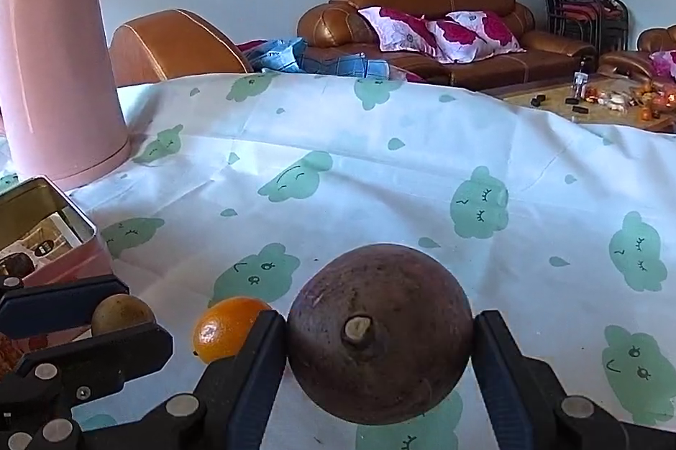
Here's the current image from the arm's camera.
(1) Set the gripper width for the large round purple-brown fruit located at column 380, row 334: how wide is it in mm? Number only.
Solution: 49
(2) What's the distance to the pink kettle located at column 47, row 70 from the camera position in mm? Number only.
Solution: 310
